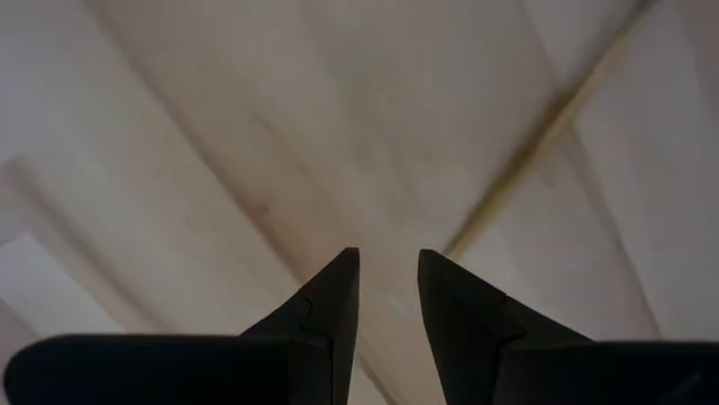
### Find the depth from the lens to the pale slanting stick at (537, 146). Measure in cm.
I'd estimate 15.2 cm.

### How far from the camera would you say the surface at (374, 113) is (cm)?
Its depth is about 14.9 cm.

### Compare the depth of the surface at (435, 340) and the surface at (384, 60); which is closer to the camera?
The surface at (435, 340) is the nearer one.

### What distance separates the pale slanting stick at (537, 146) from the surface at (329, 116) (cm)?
8.8 cm or so.

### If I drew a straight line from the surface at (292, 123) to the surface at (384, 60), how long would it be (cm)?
It comes to 4.5 cm.

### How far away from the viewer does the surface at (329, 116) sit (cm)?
15.0 cm from the camera.

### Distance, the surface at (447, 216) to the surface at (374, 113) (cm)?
5.6 cm or so.

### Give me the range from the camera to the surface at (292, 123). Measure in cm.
Around 15.1 cm.

